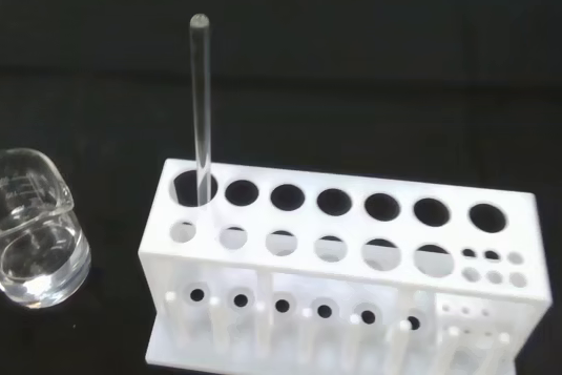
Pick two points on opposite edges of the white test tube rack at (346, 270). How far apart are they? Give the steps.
Physical size ≈ 22.6 cm
Opposite edges: (140, 259), (550, 301)
Size in the image = √((550 − 140)² + (301 − 259)²) = 412 px
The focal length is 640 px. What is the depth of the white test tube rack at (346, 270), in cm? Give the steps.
Depth = focal length × physical size ÷ size in the image = 640 × 22.6 ÷ 412 = 35.1 cm
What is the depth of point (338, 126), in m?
0.544
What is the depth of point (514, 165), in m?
0.510
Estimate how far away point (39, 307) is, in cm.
44.5
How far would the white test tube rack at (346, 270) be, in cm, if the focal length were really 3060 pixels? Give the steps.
Depth = focal length × physical size ÷ size in the image = 3060 × 22.6 ÷ 412 = 167.9 cm
